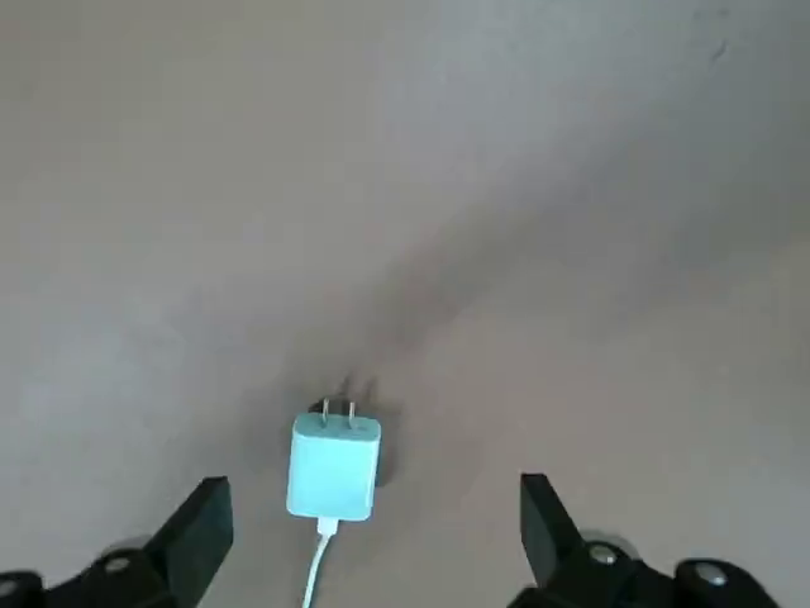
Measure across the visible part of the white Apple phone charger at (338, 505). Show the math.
Physical span: about 4.1 cm
Edge pixels: (286, 500), (370, 508)
Span in pixels = sqrt((370 - 286)^2 + (508 - 500)^2) = 84 px
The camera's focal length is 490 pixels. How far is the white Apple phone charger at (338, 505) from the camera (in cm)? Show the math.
Distance = focal length * physical span / span in pixels = 490 * 4.1 / 84 = 23.9 cm
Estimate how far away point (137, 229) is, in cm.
23.3
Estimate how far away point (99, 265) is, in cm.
23.6
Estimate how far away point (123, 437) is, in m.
0.25
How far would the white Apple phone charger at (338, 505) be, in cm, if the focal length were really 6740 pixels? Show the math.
Distance = focal length * physical span / span in pixels = 6740 * 4.1 / 84 = 329.0 cm
